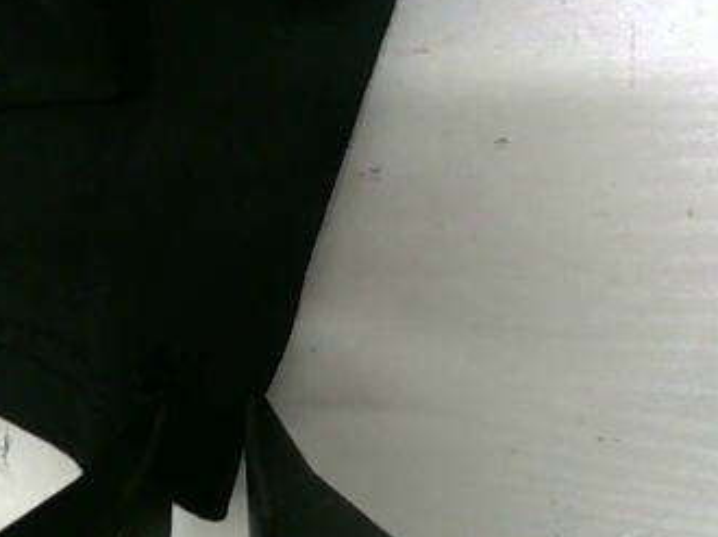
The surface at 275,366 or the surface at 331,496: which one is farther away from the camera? the surface at 275,366
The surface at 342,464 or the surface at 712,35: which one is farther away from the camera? the surface at 342,464
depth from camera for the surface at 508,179 5.1 inches
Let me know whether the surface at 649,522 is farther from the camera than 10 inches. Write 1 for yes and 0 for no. 0
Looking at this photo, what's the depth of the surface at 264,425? 5.0 inches
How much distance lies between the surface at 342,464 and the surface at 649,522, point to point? 1.9 inches
